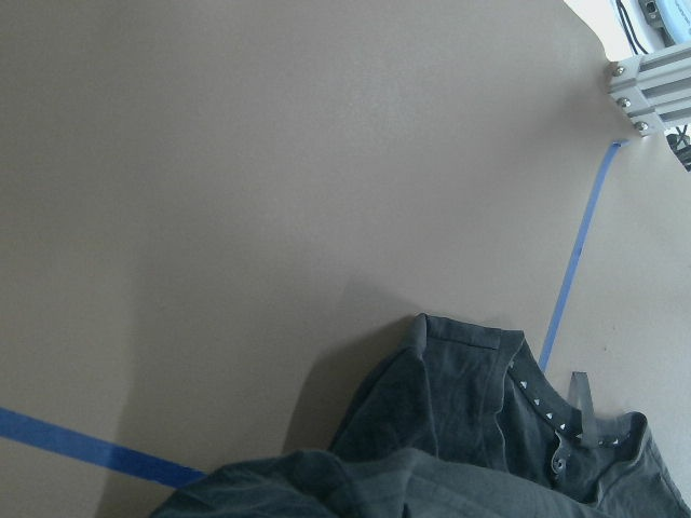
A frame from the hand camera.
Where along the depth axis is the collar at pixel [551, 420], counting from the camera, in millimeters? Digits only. 373
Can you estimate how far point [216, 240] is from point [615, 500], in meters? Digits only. 0.396
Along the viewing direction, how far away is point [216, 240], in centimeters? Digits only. 23.8
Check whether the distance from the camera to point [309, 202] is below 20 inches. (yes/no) yes
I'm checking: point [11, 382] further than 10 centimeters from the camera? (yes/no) yes
